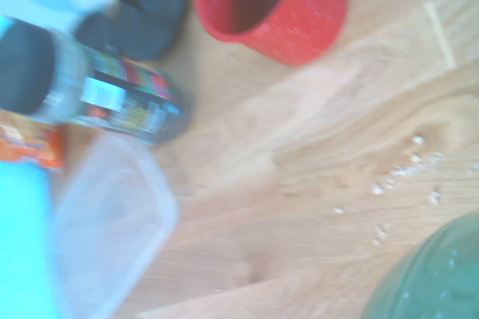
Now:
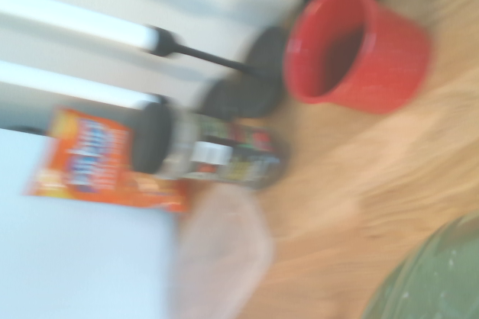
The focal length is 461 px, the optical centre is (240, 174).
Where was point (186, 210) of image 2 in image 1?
[60, 167]
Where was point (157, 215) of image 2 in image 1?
[25, 172]
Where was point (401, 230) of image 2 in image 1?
[317, 187]
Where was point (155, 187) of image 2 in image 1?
[19, 137]
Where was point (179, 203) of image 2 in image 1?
[52, 158]
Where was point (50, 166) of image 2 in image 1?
out of view
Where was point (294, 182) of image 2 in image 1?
[198, 136]
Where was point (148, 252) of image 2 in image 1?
[16, 215]
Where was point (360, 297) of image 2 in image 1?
[274, 256]
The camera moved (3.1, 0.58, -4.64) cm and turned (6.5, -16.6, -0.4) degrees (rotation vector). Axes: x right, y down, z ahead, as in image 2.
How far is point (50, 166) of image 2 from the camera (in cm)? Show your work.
In image 1: out of view, so can't triangulate
Depth by eye: about 61.0 cm
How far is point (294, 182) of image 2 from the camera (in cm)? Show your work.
In image 1: (198, 136)
Lens distortion: small
Without the rotation = (198, 136) rotated by (-6.5, 16.6, 0.4) degrees = (333, 189)
Shift in x = 333 - 294 = 39 px
Pixels from centre = 333 - 240 = 93 px
Depth = (focal length * move right - pixels from centre * move ahead) / shift = (461 * 3.1 - 93 * (-4.64)) / 39 = (1429.1 - (-431.52)) / 39 = 1860.62 / 39 = 47.7 cm
